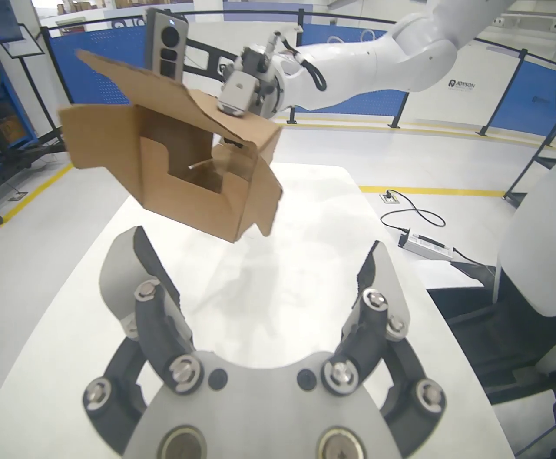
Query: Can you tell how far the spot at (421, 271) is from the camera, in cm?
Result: 67.9 centimetres
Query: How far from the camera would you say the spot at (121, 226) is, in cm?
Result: 41.3 centimetres
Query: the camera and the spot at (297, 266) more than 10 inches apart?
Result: yes
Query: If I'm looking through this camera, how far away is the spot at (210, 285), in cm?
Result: 32.7 centimetres
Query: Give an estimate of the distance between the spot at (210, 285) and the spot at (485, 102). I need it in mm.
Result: 4249 millimetres
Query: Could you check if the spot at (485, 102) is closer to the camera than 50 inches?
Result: no
